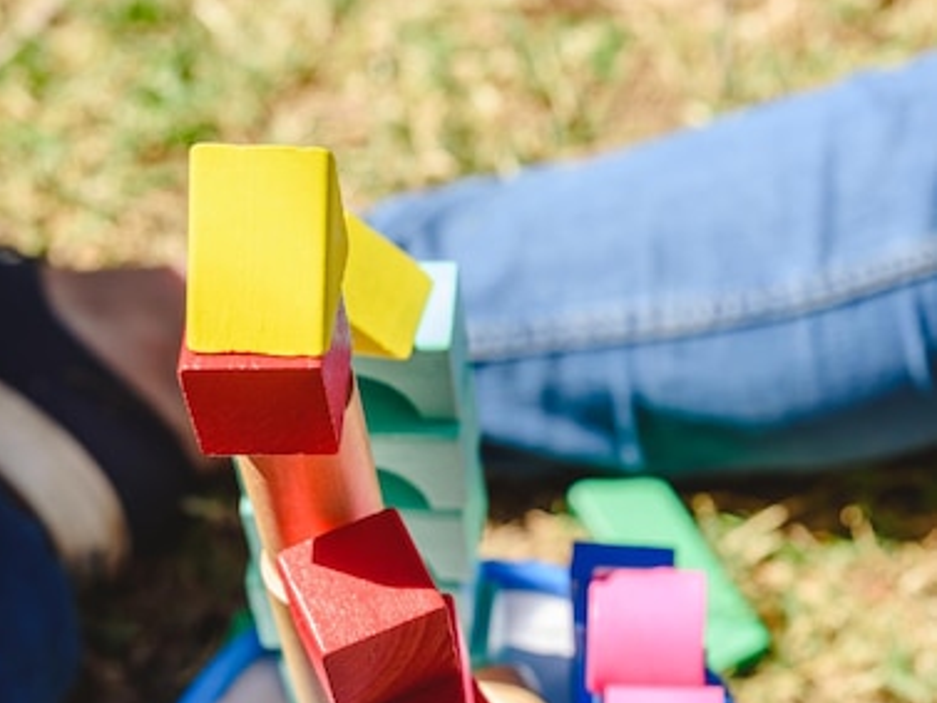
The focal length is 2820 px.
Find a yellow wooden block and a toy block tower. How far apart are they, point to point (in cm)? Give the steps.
Yellow wooden block: pixel (264, 249), depth ≈ 56.8 cm
Toy block tower: pixel (351, 535), depth ≈ 60.7 cm
Difference across the image ≈ 5.9 cm
Depth difference = 60.7 − 56.8 = 3.9 cm
Distance = √(difference across the image² + depth difference²) = √(5.9² + 3.9²) = 7.1 cm
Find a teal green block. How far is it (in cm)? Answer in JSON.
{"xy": [689, 552], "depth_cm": 92.2}
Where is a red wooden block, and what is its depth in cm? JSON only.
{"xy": [369, 614], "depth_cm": 59.5}
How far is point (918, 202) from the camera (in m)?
0.881
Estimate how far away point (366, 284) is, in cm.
63.2
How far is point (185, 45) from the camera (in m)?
1.121
